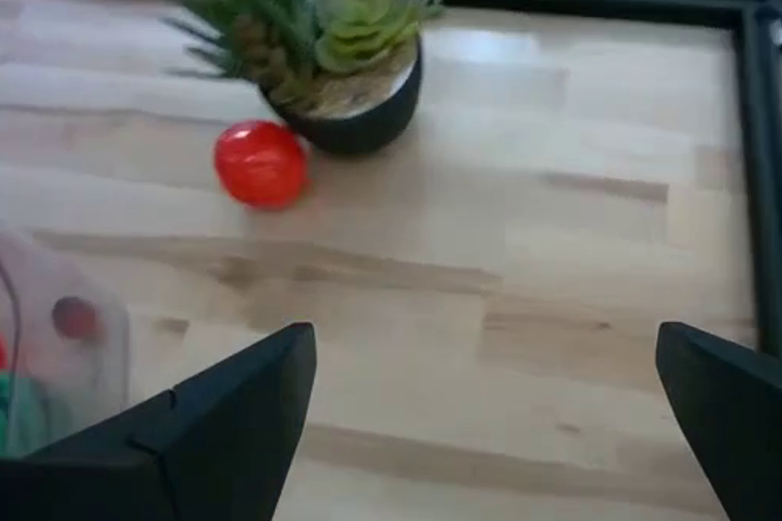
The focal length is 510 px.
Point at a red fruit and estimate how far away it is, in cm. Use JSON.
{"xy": [260, 159], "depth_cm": 29.8}
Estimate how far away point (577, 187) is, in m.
0.324
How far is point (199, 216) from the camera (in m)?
0.329
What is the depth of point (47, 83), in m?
0.383
